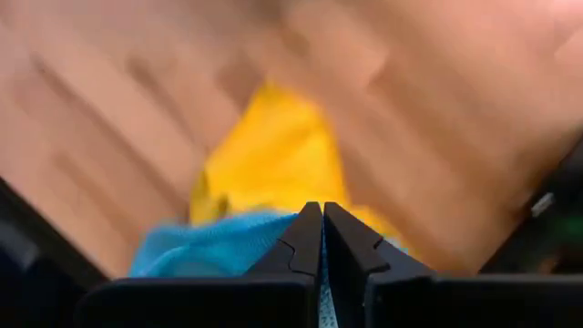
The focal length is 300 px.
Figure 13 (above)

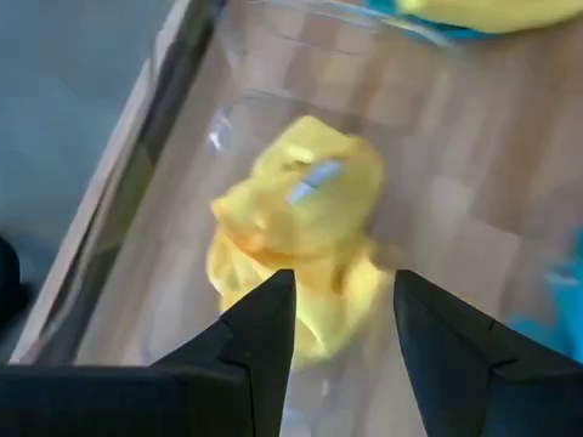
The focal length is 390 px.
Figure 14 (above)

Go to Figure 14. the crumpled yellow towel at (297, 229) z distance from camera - 0.220 m
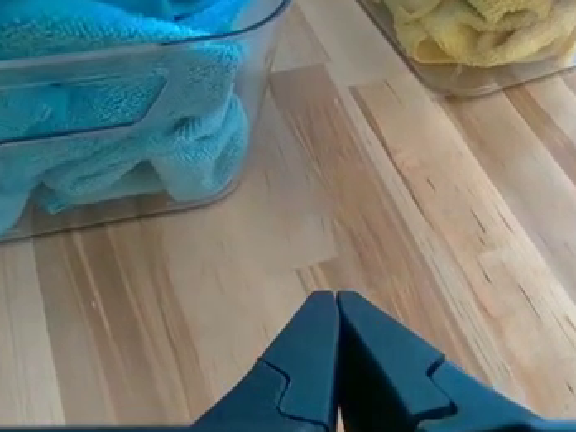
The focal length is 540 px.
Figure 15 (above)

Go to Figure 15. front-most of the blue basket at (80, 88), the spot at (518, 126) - the blue basket at (80, 88)
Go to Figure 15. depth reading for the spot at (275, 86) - 0.302 m
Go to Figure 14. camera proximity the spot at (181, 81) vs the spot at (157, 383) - the spot at (157, 383)
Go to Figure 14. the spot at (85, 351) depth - 0.298 m
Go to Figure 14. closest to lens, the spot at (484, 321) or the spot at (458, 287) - the spot at (484, 321)
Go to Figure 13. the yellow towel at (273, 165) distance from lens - 0.252 m
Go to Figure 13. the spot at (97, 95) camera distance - 0.253 m
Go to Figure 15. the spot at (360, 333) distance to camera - 0.083 m
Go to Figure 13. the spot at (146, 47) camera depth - 0.256 m
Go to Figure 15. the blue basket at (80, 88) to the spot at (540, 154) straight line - 0.241 m
